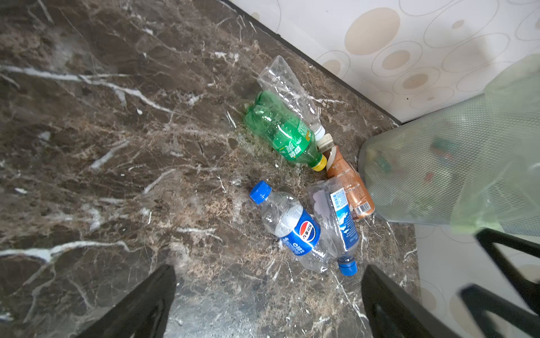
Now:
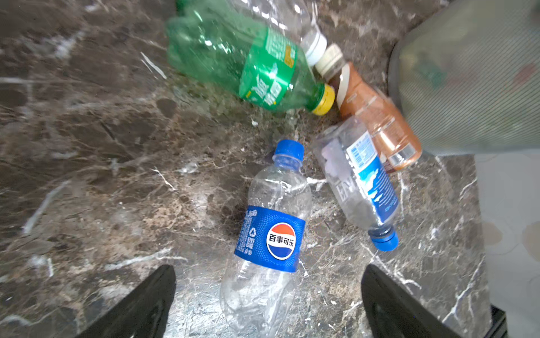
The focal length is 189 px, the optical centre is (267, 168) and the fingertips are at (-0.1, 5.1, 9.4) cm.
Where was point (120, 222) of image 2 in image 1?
[192, 202]
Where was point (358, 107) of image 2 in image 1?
[338, 172]
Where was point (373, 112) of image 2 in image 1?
[347, 177]
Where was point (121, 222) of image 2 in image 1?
[193, 203]
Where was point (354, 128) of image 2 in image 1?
[335, 184]
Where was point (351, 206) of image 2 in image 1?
[328, 235]
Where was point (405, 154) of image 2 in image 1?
[364, 208]
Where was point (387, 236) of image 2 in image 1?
[349, 263]
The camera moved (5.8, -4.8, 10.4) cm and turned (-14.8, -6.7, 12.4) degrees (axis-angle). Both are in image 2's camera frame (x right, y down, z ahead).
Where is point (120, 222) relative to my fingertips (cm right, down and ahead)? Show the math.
Match in image 1: (192, 202)
Lens distortion: small
Corrected for the turn = (192, 202) rotated by (14.8, 6.7, -12.4) degrees = (221, 165)
Parallax in x = 221 - 120 = 101 px
Pixels from centre = 221 - 267 = -46 px
Depth = (focal length * move right - pixels from centre * move ahead) / parallax = (189 * 5.8 - (-46) * 10.4) / 101 = (1096.2 - (-478.4)) / 101 = 1574.6 / 101 = 15.6 cm
Right of the camera: about -12.2 cm
Down from the camera: about 4.1 cm
From the fingertips = (right, down, depth) - fingertips = (-12.2, 4.1, 15.6) - (-0.1, 5.1, 9.4) = (-12.1, -1.0, 6.2) cm
Between the fingers? no
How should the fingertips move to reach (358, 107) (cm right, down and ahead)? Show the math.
Match in image 1: (338, 172)
Lens distortion: small
Corrected for the turn = (338, 172) rotated by (14.8, 6.7, -12.4) degrees = (362, 102)
Parallax in y = 102 - 107 = -5 px, too small to triangulate
Depth by eye: about 22.5 cm
Right of the camera: about 10.8 cm
Down from the camera: about -6.8 cm
From the fingertips = (right, down, depth) - fingertips = (10.8, -6.8, 22.5) - (-0.1, 5.1, 9.4) = (10.9, -11.9, 13.1) cm
Between the fingers? no
